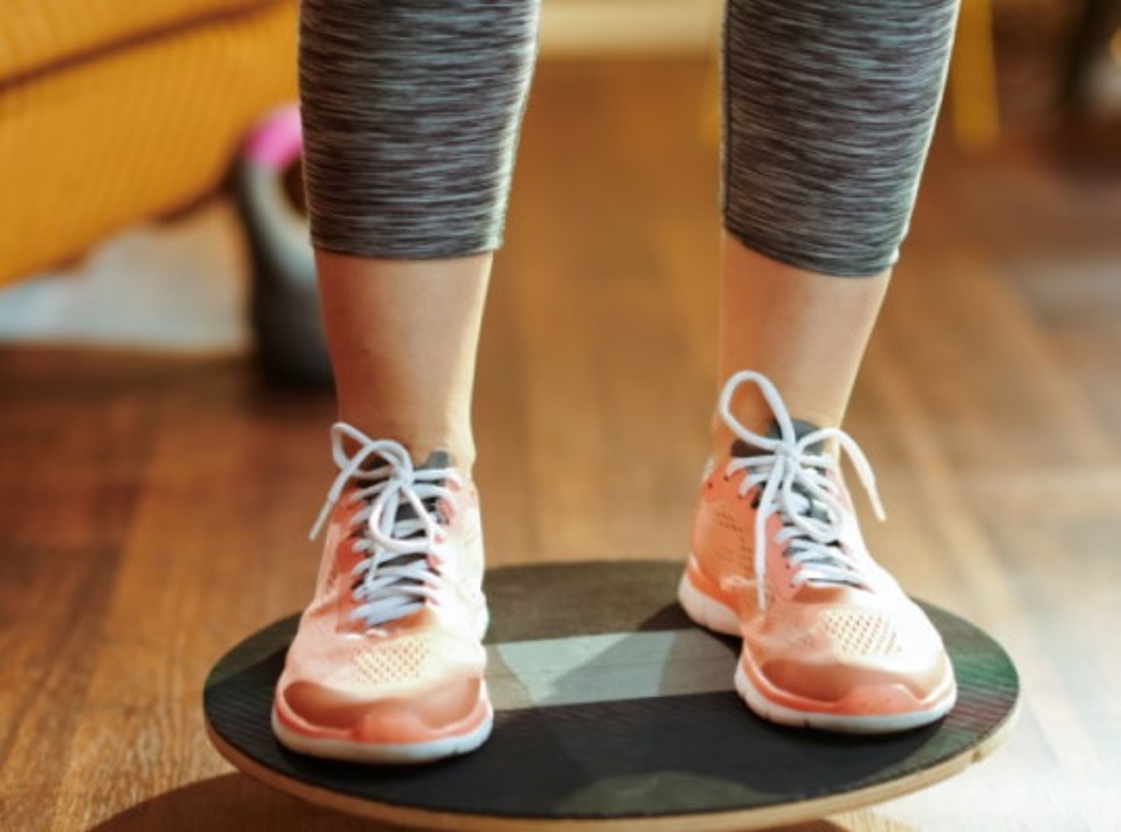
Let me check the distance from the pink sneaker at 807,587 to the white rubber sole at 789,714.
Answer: 6.2 centimeters
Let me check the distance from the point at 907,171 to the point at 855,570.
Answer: 18.6 centimeters
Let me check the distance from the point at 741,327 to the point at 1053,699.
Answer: 27.3 centimeters
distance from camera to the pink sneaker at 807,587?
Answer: 129.2 centimeters
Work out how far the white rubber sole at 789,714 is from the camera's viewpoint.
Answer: 126.6 centimeters
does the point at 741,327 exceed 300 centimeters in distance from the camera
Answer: no
